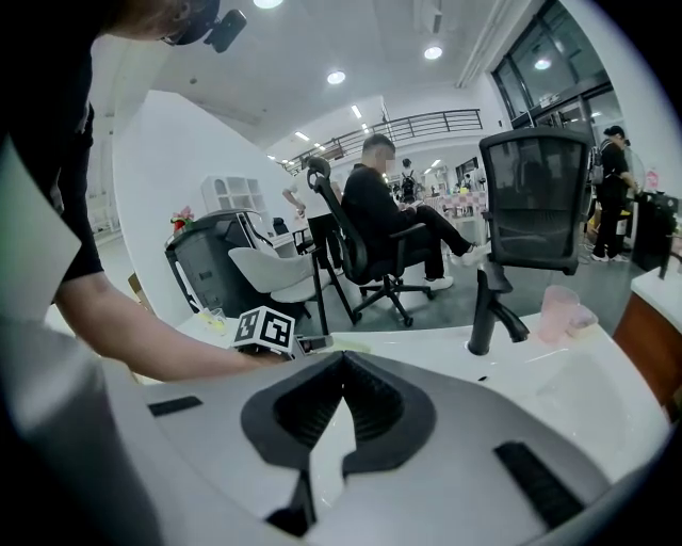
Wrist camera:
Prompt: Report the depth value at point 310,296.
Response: roughly 86.2 centimetres

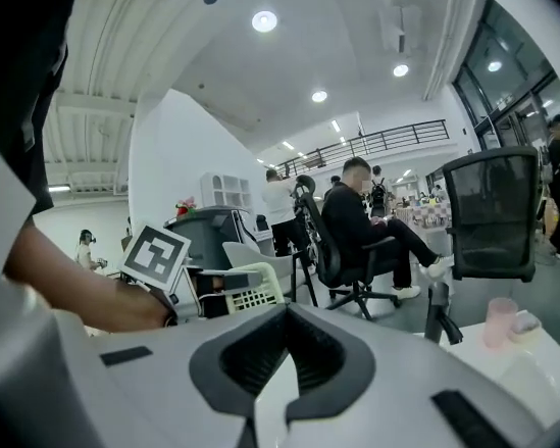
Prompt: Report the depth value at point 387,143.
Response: roughly 452.9 centimetres

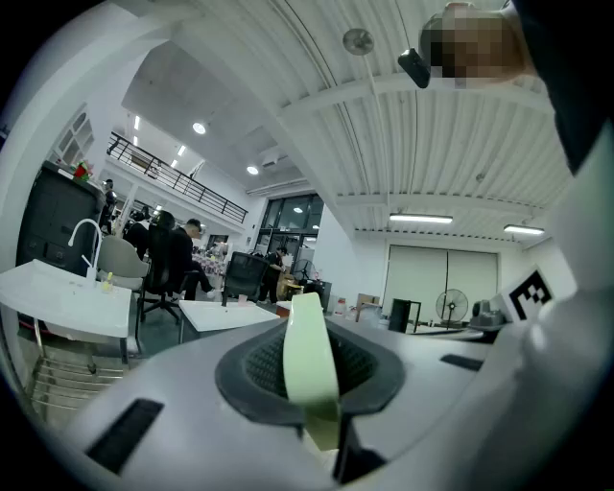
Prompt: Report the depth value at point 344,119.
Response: roughly 129.2 centimetres

